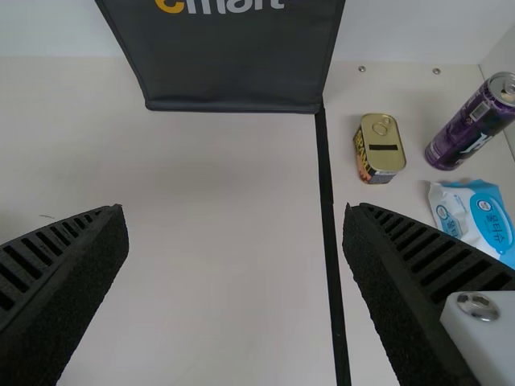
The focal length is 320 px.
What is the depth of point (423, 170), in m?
0.50
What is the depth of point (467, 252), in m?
0.08
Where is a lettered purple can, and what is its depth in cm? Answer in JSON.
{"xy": [488, 112], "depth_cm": 38.0}
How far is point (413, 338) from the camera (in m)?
0.07
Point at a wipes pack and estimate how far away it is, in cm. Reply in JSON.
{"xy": [469, 212], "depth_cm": 41.2}
